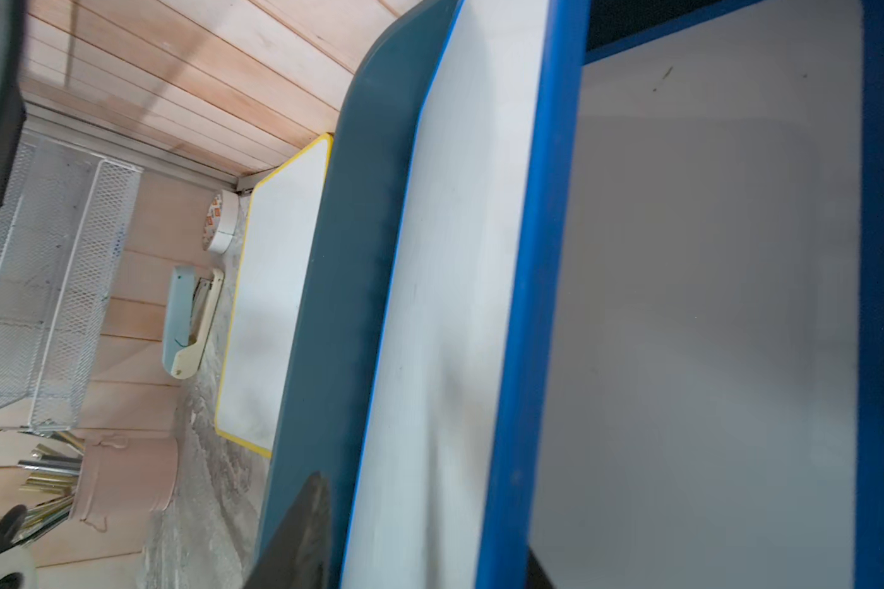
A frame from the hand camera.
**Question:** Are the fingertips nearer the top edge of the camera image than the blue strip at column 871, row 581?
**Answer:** yes

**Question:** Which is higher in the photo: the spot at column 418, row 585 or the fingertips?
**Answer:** the fingertips

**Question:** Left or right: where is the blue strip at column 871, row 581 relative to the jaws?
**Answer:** right

